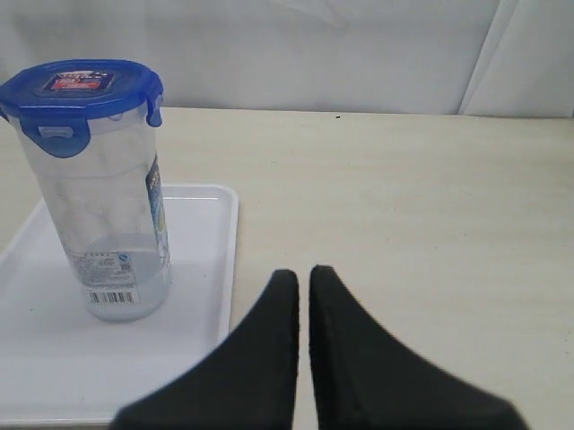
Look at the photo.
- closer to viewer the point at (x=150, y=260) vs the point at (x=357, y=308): the point at (x=357, y=308)
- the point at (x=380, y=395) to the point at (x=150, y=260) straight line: 11.0 inches
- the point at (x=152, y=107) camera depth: 10.1 inches
